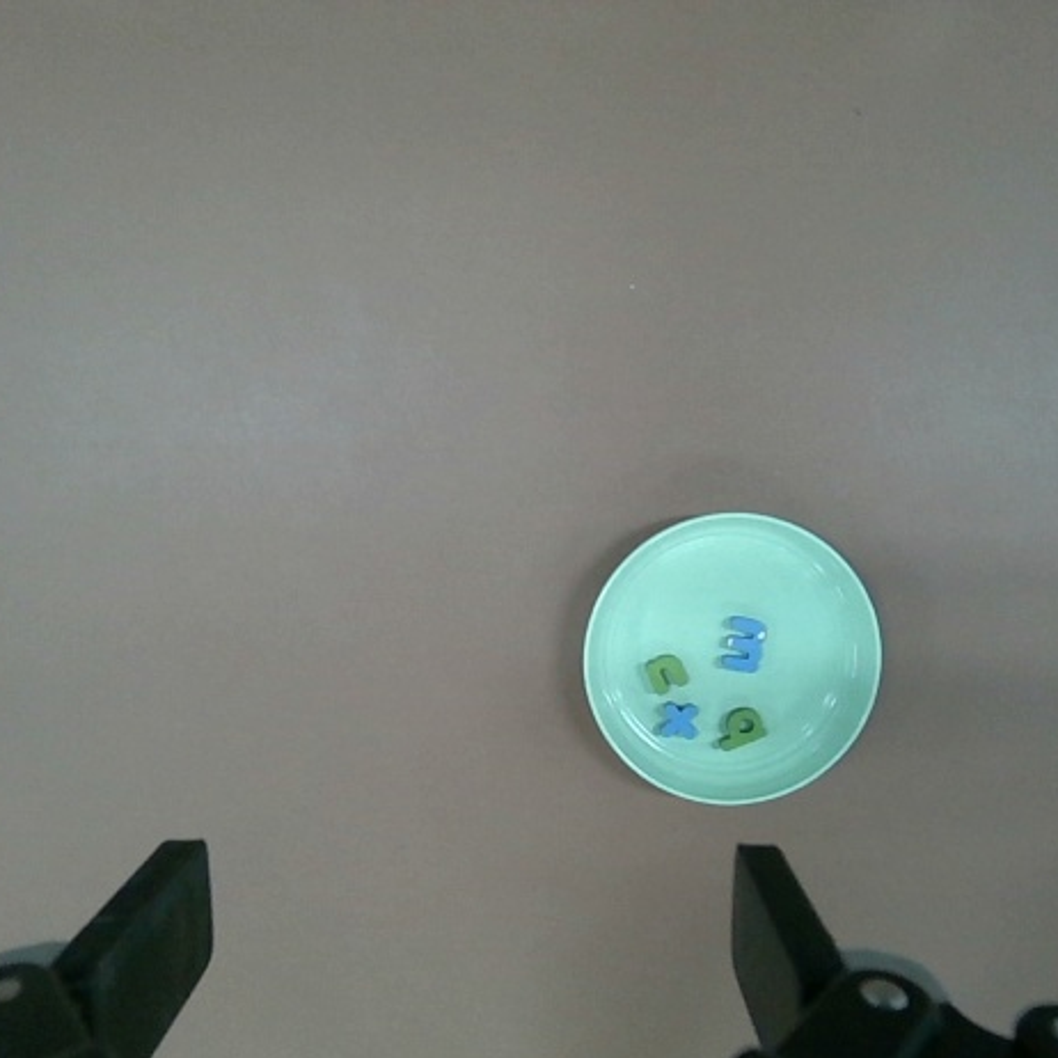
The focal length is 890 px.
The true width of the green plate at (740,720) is 19.9 cm.
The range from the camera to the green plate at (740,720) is 61.8 cm.
